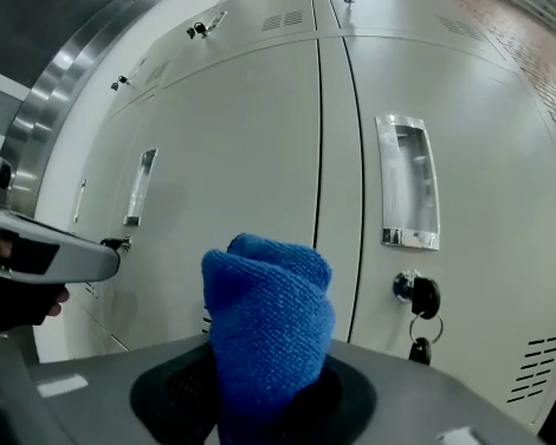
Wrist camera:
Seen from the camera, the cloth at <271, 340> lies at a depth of 4.9 cm.
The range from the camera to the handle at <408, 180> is 11.6 cm.
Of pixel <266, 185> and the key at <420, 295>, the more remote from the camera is pixel <266, 185>.
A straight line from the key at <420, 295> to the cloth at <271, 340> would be 9.4 cm long.
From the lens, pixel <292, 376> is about 4.5 cm away.
